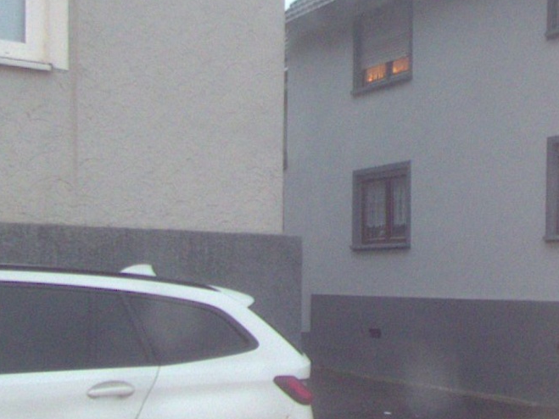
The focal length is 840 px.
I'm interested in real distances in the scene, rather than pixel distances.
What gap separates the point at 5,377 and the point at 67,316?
398 millimetres

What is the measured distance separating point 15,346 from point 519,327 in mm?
9550

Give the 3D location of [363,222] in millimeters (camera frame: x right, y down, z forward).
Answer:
(1573, 249, 15695)

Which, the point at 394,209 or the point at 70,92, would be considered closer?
the point at 70,92

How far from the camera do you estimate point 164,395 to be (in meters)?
3.99

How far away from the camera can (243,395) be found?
4.21m

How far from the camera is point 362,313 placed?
1521 centimetres

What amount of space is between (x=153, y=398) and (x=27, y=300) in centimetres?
72

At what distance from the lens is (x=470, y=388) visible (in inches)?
501

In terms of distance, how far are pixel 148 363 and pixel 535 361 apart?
29.3 ft

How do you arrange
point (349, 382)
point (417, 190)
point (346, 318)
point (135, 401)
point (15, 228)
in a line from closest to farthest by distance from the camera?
point (135, 401) → point (15, 228) → point (349, 382) → point (417, 190) → point (346, 318)

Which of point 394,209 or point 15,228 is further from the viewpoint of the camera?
point 394,209

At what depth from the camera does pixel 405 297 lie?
46.5ft

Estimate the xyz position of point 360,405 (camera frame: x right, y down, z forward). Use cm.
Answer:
(102, 241, 1049)

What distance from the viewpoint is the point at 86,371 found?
3.87 meters

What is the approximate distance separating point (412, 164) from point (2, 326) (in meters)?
11.2

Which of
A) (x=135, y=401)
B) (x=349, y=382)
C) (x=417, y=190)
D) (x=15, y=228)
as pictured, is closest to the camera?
(x=135, y=401)

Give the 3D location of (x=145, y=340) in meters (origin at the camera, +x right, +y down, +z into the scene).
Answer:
(-0.65, 0.62, 4.09)

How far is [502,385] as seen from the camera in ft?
40.1

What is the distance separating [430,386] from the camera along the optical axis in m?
12.7

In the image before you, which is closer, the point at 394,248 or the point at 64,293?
the point at 64,293

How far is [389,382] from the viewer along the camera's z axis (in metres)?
12.8

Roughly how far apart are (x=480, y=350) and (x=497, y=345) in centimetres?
34
